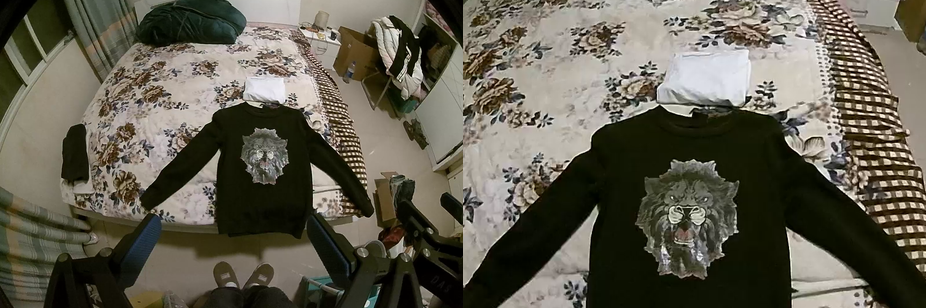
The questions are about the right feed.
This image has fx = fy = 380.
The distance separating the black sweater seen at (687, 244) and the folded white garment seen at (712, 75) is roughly 453 millimeters.
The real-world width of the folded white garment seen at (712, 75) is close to 228 millimeters.
